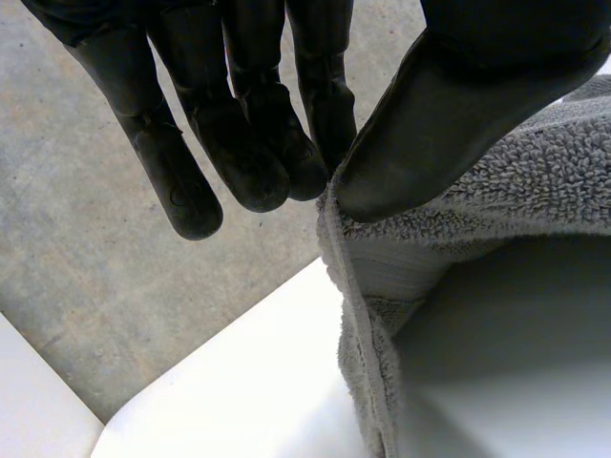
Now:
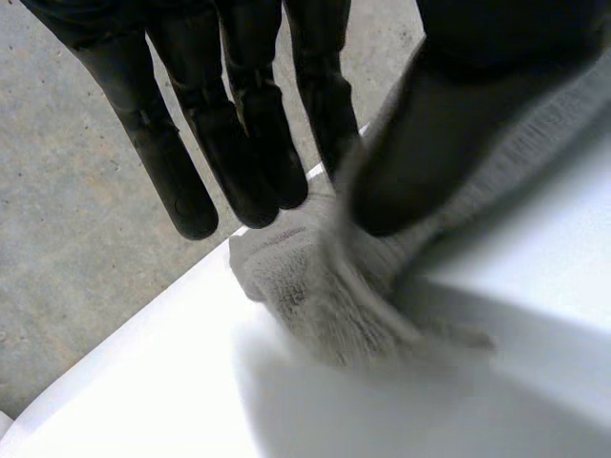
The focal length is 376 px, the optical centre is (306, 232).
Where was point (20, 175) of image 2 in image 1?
[125, 220]
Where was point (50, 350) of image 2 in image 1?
[134, 368]
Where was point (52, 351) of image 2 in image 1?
[136, 369]
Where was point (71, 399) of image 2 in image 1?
[156, 414]
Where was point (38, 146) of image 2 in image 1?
[141, 198]
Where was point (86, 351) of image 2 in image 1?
[162, 371]
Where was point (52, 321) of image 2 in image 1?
[138, 343]
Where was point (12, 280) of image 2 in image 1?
[112, 306]
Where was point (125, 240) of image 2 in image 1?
[202, 278]
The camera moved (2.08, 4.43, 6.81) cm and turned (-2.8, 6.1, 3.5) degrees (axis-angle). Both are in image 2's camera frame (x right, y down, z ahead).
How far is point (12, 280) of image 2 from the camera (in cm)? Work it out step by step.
Match in image 1: (112, 306)
Lens distortion: small
Without the rotation = (112, 306) rotated by (2.8, -6.1, -3.5) degrees = (65, 305)
Shift in x = 65 - 12 = 53 px
Pixels from centre = 65 - 306 = -241 px
Depth = (focal length · move right - pixels from centre · move ahead) / shift = (376 · 2.08 - (-241) · 6.81) / 53 = (782.08 - (-1641.21)) / 53 = 2423.29 / 53 = 45.7 cm
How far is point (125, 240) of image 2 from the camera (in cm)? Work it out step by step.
Match in image 1: (202, 278)
Lens distortion: small
Without the rotation = (202, 278) rotated by (2.8, -6.1, -3.5) degrees = (161, 268)
Shift in x = 161 - 125 = 36 px
Pixels from centre = 161 - 306 = -145 px
Depth = (focal length · move right - pixels from centre · move ahead) / shift = (376 · 2.08 - (-145) · 6.81) / 36 = (782.08 - (-987.45)) / 36 = 1769.53 / 36 = 49.2 cm
